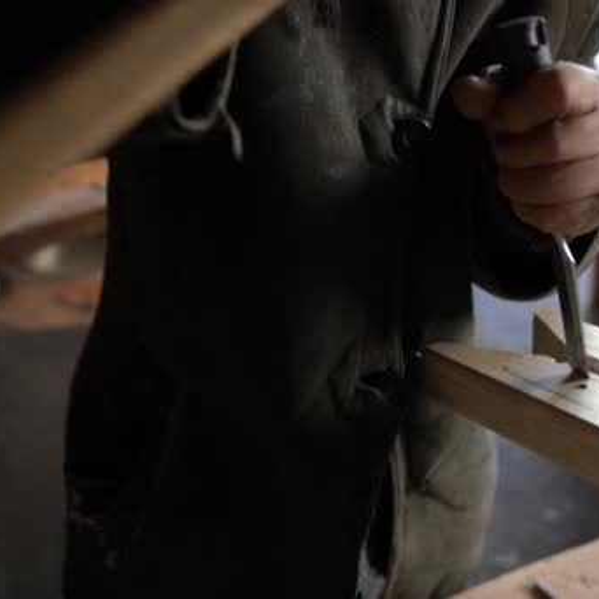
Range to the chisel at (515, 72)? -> 112.0 cm
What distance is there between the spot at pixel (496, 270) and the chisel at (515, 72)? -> 23.0 cm
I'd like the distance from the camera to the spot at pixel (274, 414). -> 119.9 cm
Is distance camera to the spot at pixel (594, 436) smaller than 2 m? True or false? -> True
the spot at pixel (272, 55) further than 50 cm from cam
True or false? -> True
